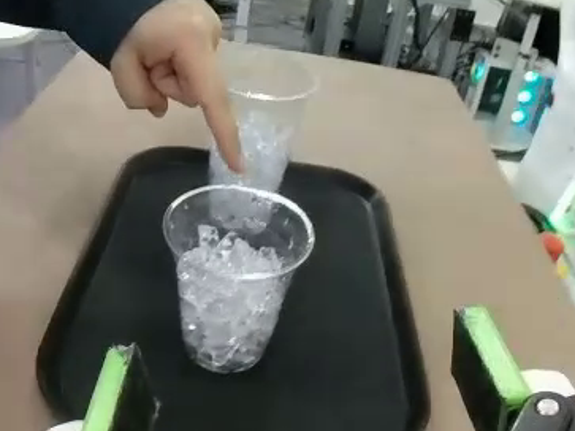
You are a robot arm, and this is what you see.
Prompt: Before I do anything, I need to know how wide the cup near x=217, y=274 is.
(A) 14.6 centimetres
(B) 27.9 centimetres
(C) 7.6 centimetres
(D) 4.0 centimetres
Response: (C) 7.6 centimetres

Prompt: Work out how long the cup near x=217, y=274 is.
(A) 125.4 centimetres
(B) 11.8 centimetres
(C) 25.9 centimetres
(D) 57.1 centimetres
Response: (B) 11.8 centimetres

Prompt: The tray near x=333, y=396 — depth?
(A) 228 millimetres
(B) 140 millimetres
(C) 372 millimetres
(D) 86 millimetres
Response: (C) 372 millimetres

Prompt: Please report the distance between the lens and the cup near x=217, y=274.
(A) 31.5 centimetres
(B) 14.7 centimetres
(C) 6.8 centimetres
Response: (A) 31.5 centimetres

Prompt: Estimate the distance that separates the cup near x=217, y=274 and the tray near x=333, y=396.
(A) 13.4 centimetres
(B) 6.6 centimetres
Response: (A) 13.4 centimetres

